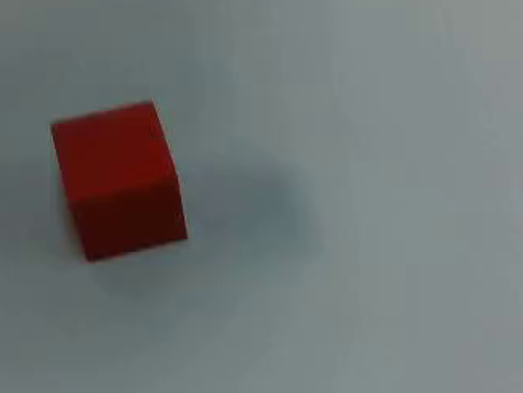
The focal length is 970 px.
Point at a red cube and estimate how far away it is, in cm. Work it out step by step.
Pixel: (121, 183)
Edges: (104, 113), (136, 249)
Span in pixels = √((136 − 104)² + (249 − 113)²) = 140 px
True span ≈ 6.4 cm
Distance from the camera = focal length × true span / span in pixels = 970 × 6.4 / 140 = 44.3 cm
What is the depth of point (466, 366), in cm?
42.2
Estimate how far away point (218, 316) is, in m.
0.44
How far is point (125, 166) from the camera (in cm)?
43.2
